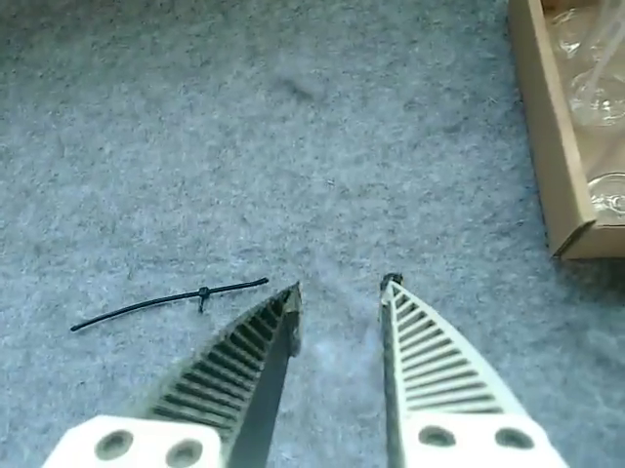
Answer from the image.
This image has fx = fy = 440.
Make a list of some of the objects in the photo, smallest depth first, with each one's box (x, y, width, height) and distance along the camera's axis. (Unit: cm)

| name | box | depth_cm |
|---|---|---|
| cardboard box | [509, 0, 116, 259] | 17.3 |
| clear wine glass | [589, 132, 36, 92] | 20.4 |
| black cable tie | [70, 278, 199, 54] | 22.3 |
| clear wine glass | [551, 0, 69, 61] | 23.8 |

